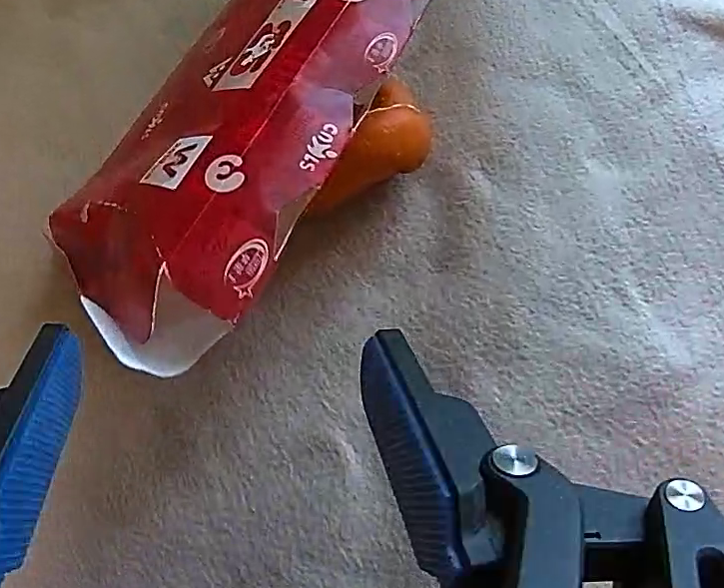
nearest to cam (the flattened red carton at column 256, row 142|the point at column 508, row 96)	the flattened red carton at column 256, row 142
the point at column 254, row 63 vs the point at column 293, row 365 nearer	the point at column 254, row 63
nearest to cam (the point at column 526, row 28|the point at column 473, row 434)	the point at column 473, row 434
the point at column 537, row 324 depth from viewpoint	0.180 m
depth of the point at column 606, row 29	0.215 m
Distance (the point at column 537, row 324, the flattened red carton at column 256, row 142)	0.098 m
direct distance the point at column 526, row 28–the point at column 293, row 365	0.152 m
3D dist the point at column 508, row 96 to the point at column 254, row 63	0.096 m
